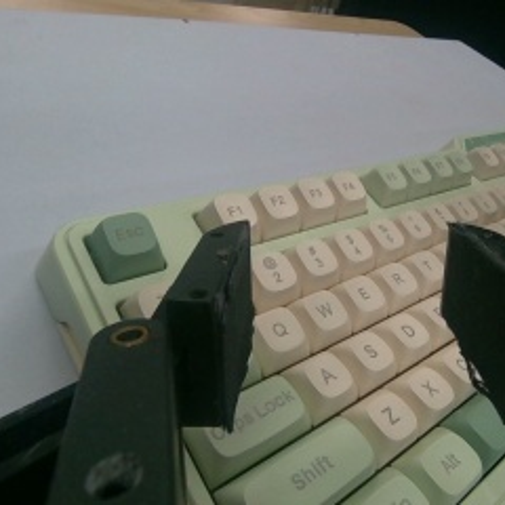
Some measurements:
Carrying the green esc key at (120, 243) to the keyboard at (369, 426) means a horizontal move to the right in the frame.
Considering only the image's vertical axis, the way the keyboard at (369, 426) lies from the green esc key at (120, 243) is down.
